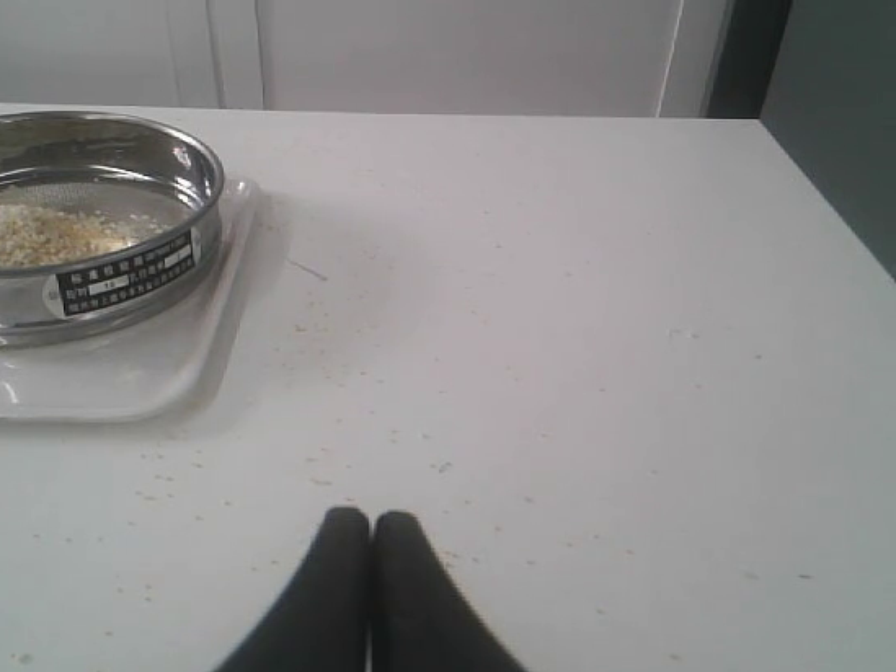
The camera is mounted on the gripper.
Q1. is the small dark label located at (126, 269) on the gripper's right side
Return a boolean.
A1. False

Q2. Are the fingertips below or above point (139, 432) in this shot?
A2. Below

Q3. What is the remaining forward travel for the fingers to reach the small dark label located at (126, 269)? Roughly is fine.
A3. 0.30 metres

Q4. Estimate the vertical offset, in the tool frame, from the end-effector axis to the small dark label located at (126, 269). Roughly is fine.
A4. Down 0.03 metres

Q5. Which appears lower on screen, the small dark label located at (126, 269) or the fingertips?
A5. The fingertips

